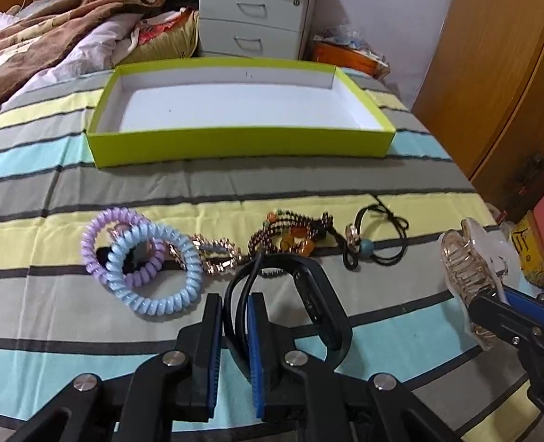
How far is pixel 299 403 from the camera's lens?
6.6 centimetres

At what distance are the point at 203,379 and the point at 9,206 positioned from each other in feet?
0.748

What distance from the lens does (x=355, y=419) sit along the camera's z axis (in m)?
0.065

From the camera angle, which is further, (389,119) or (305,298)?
(389,119)

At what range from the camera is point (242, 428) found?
0.119m

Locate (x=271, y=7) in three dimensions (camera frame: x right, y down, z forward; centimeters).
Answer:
(2.4, -72.4, 79.0)

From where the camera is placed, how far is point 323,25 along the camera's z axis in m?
1.150

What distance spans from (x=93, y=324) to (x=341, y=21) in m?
1.485

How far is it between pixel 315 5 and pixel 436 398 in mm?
1472

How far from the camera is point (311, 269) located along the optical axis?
0.133m

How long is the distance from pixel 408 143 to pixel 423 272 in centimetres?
17.8

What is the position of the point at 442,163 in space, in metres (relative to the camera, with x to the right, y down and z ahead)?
(0.208, -0.068, 0.302)

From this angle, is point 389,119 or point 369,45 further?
point 369,45

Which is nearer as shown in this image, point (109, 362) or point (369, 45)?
point (109, 362)

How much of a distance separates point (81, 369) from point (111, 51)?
2.560 ft

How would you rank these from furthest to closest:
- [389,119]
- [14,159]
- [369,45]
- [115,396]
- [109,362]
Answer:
[369,45], [389,119], [14,159], [109,362], [115,396]

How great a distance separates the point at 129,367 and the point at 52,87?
395 millimetres

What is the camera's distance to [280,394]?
69 millimetres

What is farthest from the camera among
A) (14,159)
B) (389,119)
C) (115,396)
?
(389,119)

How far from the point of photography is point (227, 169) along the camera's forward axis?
22.9cm

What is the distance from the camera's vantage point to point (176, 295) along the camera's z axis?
152mm

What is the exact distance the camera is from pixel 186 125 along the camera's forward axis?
0.836 feet

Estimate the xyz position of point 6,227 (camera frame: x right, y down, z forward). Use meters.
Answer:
(-0.206, 0.004, 0.155)
